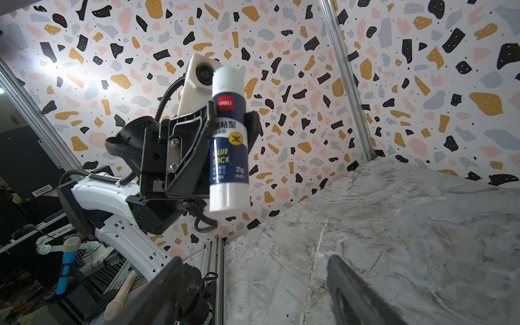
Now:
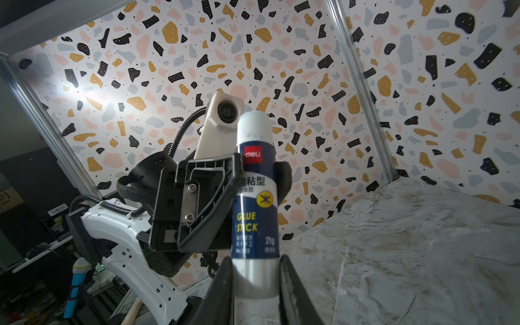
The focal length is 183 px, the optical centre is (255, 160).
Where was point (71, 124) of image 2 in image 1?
[52, 102]
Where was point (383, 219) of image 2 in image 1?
[360, 193]
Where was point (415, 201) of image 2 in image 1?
[388, 177]
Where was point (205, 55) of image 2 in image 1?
[192, 32]
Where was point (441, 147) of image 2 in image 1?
[413, 127]
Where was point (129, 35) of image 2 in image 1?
[110, 7]
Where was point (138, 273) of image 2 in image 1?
[131, 242]
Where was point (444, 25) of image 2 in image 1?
[419, 9]
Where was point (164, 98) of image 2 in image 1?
[150, 77]
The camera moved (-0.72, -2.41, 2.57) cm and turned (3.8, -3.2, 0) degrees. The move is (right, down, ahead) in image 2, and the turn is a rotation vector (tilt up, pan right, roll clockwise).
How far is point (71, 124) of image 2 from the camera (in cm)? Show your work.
Match in image 1: (52, 102)
Lens distortion: small
With the camera's turn undone = (52, 102) rotated by (-3.8, 3.2, 0) degrees = (77, 118)
Shift in x = 77 - 71 = 6 px, too small to triangulate
Estimated depth: about 62.3 cm
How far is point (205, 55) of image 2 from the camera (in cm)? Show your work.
Match in image 1: (192, 32)
Lens distortion: small, but non-square pixels can throw off triangulation
Estimated depth: about 65.5 cm
